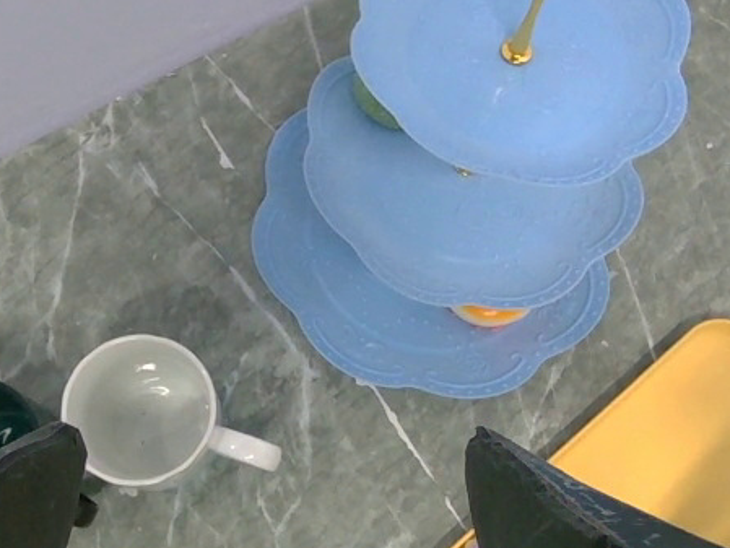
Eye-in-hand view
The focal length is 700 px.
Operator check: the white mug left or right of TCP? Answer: left
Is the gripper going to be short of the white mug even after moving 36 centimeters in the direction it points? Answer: no
